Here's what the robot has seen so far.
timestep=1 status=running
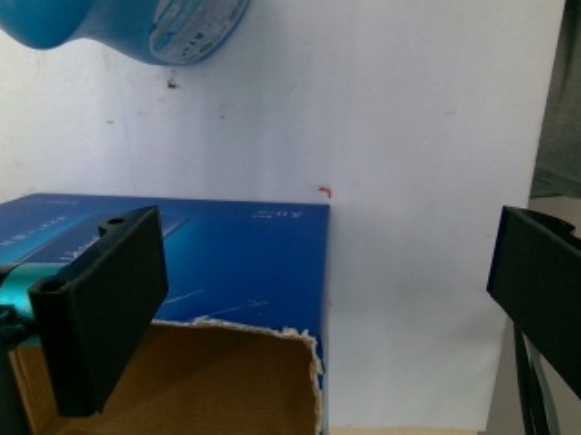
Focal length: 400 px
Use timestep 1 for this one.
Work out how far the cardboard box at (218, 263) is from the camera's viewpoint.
Around 19.7 centimetres
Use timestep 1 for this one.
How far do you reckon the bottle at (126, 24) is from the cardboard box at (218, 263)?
Around 11.2 centimetres
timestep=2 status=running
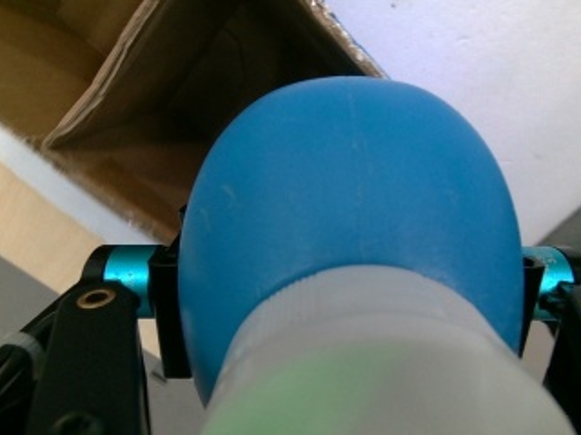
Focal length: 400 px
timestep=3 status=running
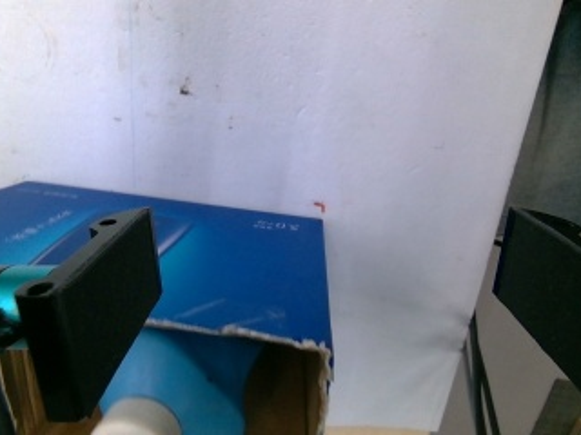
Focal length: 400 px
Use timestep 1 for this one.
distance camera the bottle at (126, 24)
Around 15.6 centimetres
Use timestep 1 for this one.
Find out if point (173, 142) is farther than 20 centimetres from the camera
Yep
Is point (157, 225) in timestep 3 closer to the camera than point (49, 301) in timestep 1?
Nope
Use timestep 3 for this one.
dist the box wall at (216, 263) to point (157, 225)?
Around 6.8 centimetres
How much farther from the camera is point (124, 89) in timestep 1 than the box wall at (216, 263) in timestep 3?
6.6 centimetres
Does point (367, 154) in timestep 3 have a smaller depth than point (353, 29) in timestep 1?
Nope
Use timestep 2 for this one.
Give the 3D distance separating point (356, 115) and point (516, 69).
Around 25.9 centimetres
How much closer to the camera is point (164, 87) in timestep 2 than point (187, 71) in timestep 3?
5.3 centimetres
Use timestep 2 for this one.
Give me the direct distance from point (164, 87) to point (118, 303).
Around 18.5 centimetres
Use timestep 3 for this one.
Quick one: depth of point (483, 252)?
Around 32.2 centimetres
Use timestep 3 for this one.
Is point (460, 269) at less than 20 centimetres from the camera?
Nope
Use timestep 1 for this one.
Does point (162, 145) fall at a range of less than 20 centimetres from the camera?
Nope
